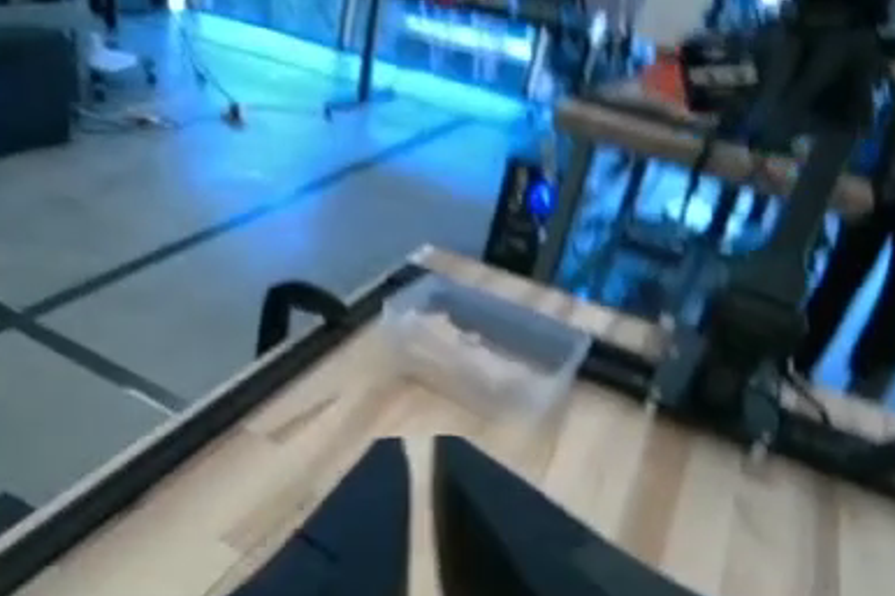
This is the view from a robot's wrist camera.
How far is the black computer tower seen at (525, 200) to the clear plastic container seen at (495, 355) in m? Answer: 2.24
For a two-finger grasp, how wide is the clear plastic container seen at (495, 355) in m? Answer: 0.19
